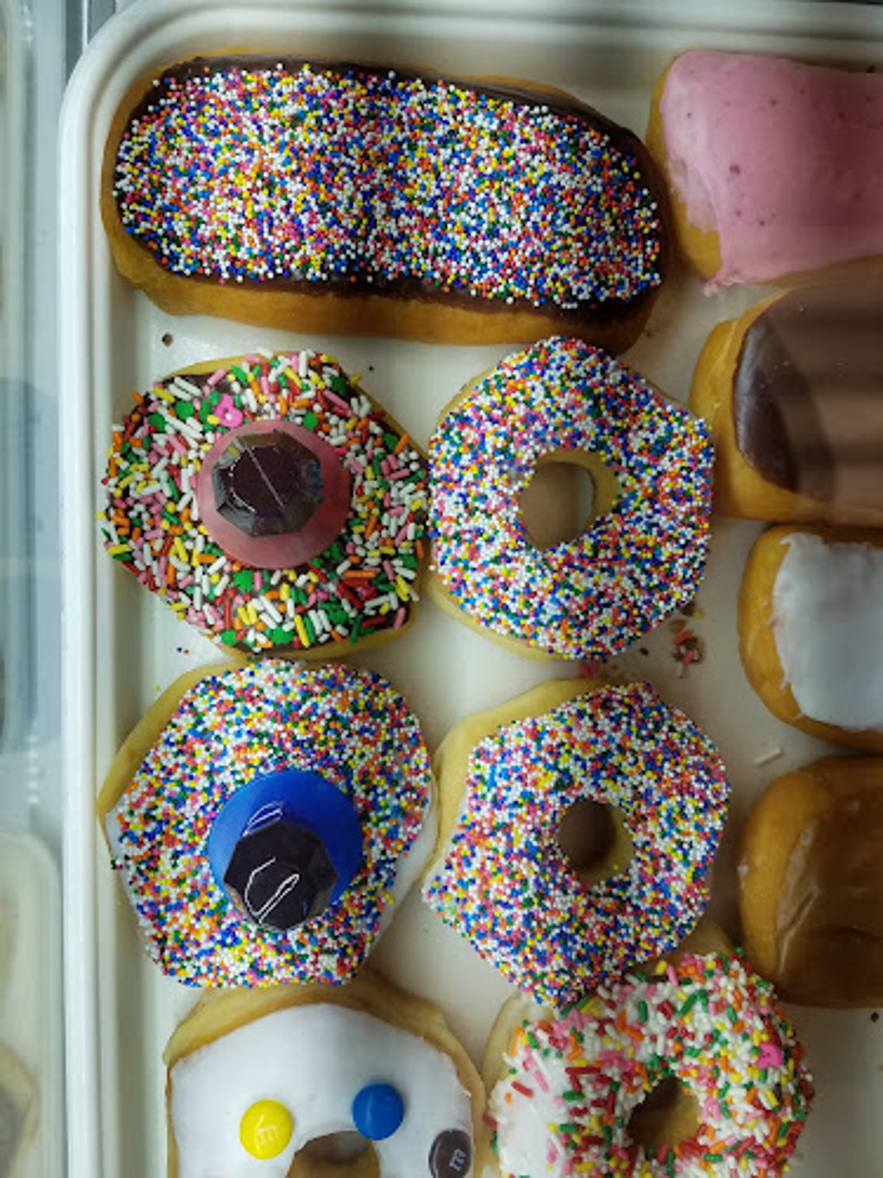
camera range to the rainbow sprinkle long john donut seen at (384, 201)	452 millimeters
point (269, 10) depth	467 millimeters
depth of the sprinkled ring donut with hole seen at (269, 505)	426 millimeters
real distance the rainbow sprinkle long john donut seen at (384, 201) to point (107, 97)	86 millimeters
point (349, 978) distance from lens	458 millimeters
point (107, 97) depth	463 millimeters
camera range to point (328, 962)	453 millimeters
